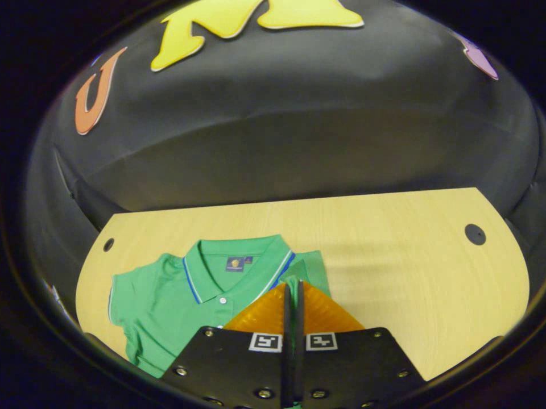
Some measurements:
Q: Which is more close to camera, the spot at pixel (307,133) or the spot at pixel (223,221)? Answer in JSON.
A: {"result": "spot at pixel (307,133)"}
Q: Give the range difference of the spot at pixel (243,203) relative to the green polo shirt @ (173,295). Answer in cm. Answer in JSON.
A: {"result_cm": 14.7}
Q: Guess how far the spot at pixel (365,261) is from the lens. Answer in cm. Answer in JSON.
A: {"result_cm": 21.0}
